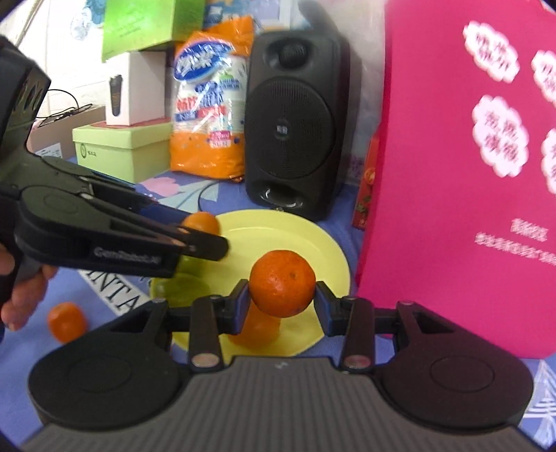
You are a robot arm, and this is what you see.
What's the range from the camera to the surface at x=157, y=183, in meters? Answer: 0.394 m
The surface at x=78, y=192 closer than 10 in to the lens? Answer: yes
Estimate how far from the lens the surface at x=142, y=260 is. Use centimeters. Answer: 10.9 cm
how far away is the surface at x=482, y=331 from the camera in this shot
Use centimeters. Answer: 15.6 cm
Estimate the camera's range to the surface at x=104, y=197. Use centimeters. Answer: 14.9 cm
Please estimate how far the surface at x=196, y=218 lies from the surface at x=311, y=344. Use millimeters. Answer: 126 mm
